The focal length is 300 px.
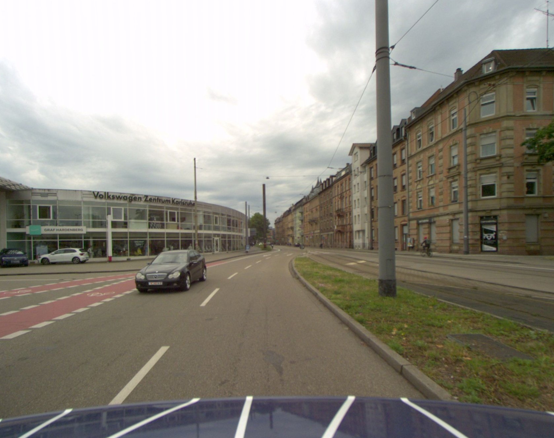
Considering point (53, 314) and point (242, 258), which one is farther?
point (242, 258)

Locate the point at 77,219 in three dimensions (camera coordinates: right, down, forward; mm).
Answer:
(-23758, 2, 33599)

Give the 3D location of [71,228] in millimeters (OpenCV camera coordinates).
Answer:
(-20548, 949, 28061)

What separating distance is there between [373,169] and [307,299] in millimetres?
45908

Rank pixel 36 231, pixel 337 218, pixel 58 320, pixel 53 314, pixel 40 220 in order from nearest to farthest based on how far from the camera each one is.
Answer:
pixel 58 320 < pixel 53 314 < pixel 36 231 < pixel 40 220 < pixel 337 218

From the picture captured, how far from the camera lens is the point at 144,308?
25.4 feet

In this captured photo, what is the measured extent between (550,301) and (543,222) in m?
24.6

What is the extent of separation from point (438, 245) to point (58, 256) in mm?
37429

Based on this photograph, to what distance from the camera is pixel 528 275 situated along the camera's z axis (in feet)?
47.2

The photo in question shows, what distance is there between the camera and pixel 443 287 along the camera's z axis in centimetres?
1070

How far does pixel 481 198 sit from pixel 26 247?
42.6m

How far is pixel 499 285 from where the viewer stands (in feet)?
36.7

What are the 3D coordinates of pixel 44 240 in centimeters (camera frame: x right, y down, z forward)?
(-2637, 233, 3149)

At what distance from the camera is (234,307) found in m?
7.68

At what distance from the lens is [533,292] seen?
981 cm

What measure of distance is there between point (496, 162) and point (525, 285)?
2065 centimetres

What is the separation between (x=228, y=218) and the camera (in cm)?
5380

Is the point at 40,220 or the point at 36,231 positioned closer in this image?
the point at 36,231

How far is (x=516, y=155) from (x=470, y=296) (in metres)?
24.4

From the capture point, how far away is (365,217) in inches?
2099

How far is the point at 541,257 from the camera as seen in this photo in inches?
984

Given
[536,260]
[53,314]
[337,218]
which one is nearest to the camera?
[53,314]

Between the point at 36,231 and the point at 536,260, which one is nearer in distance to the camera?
the point at 536,260
